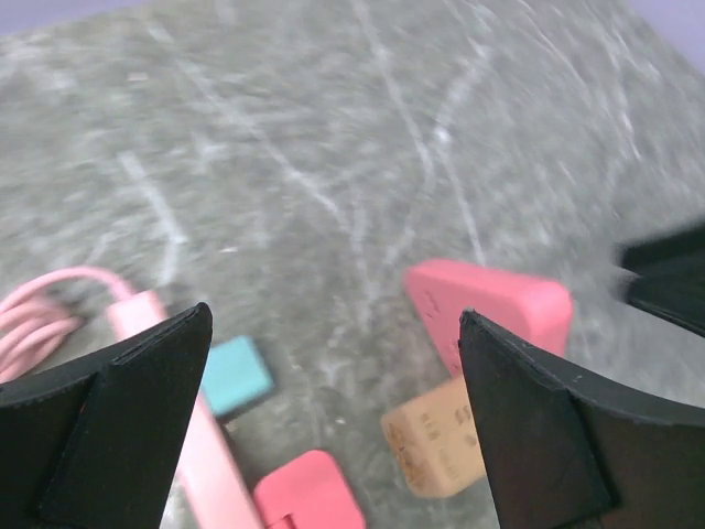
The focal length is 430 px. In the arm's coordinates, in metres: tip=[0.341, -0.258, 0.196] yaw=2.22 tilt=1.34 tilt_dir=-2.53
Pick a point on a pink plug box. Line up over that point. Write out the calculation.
Pink plug box: at (532, 308)
Going straight down, the gripper lands at: (301, 400)
Error right in the image ≈ 0.112 m
Error up in the image ≈ 0.033 m
Image right, in the arm's axes = (cos(yaw), sin(yaw)) = (cos(2.22), sin(2.22)) = (-0.605, 0.797)
Image up, in the arm's axes = (-sin(yaw), cos(yaw)) = (-0.797, -0.605)
Move = error right × image right + error up × image up = 0.112 × (-0.605, 0.797) + 0.033 × (-0.797, -0.605) = (-0.094, 0.069) m
Goal = tip + move = (0.341, -0.258) + (-0.094, 0.069) = (0.247, -0.189) m
Length of the move = √((-0.094)² + 0.069²) = 0.117 m
Lined up already (within 0.02 m)? 0.117 ≥ 0.02, so no
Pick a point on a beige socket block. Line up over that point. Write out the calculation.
Beige socket block: at (430, 432)
Going straight down, the gripper lands at: (301, 400)
Error right in the image ≈ 0.068 m
Error up in the image ≈ -0.026 m
Image right, in the arm's axes = (cos(yaw), sin(yaw)) = (cos(2.22), sin(2.22)) = (-0.605, 0.797)
Image up, in the arm's axes = (-sin(yaw), cos(yaw)) = (-0.797, -0.605)
Move = error right × image right + error up × image up = 0.068 × (-0.605, 0.797) + (-0.026) × (-0.797, -0.605) = (-0.020, 0.070) m
Goal = tip + move = (0.341, -0.258) + (-0.020, 0.070) = (0.321, -0.188) m
Length of the move = √((-0.020)² + 0.070²) = 0.073 m
Lined up already (within 0.02 m)? 0.073 ≥ 0.02, so no
